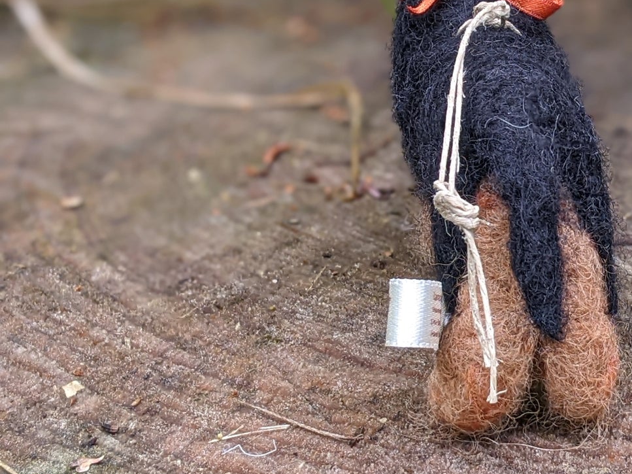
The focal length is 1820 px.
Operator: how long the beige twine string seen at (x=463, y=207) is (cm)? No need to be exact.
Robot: 5 cm.
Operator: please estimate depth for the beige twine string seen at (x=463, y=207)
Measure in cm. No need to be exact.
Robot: 24 cm.
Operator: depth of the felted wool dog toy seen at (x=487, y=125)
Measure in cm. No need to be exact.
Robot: 25 cm.
